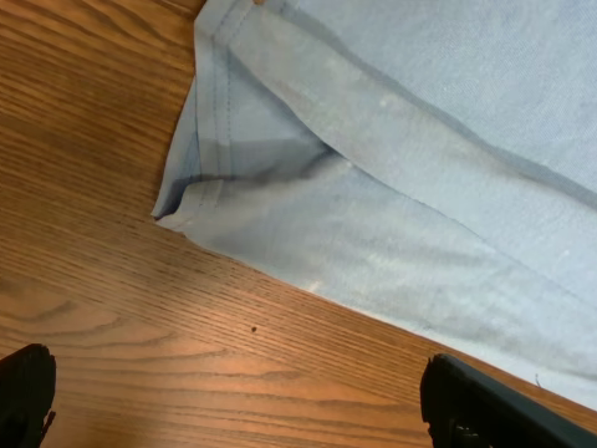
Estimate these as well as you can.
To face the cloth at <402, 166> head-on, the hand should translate 0.079 meters to the right and 0.011 meters up.
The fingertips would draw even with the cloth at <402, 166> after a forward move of 0.119 meters.
